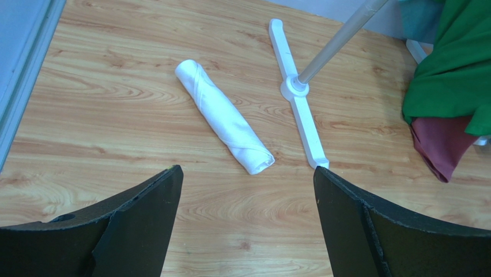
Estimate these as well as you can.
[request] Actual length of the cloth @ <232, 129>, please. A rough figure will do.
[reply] roughly 9 inches
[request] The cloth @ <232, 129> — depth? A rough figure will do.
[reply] roughly 17 inches
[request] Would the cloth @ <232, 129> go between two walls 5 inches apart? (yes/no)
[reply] yes
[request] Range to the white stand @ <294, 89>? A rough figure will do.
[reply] roughly 20 inches
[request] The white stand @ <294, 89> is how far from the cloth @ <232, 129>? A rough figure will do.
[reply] roughly 7 inches
